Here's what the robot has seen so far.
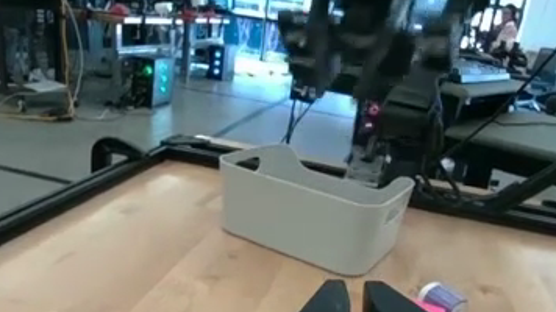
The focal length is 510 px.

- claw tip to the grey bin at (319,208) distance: 39.1cm.
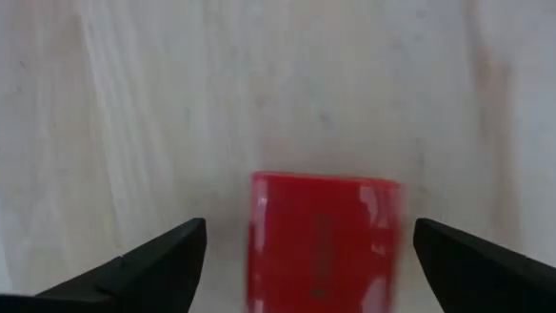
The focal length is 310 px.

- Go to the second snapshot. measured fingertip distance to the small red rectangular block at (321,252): 2.1cm.
